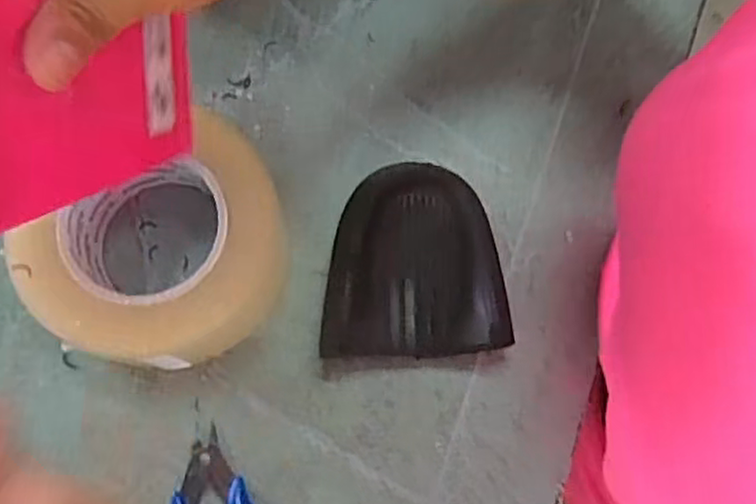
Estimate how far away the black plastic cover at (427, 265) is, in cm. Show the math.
Endpoints: (416, 162), (416, 364)
True size ≈ 11.0 cm
Apparent size = 364 - 162 = 202 px
Focal length ≈ 700 px
Distance = focal length * true size / apparent size = 700 * 11.0 / 202 = 38.1 cm
